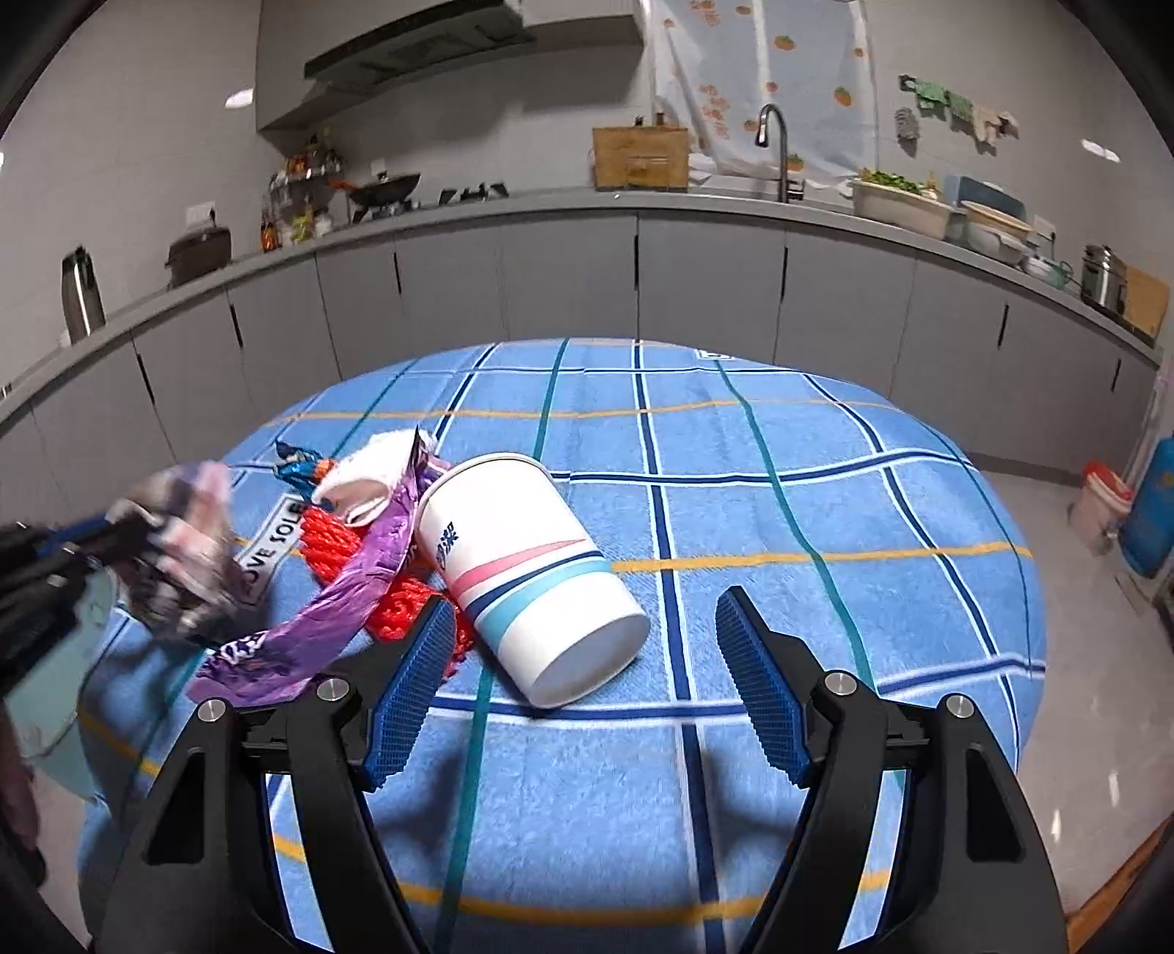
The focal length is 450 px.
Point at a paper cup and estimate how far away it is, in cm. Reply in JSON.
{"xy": [499, 531], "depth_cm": 16.0}
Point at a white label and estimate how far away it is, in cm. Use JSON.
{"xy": [279, 534], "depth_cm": 24.2}
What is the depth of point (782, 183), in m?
1.282
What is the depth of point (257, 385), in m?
1.280
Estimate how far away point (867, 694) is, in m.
0.065
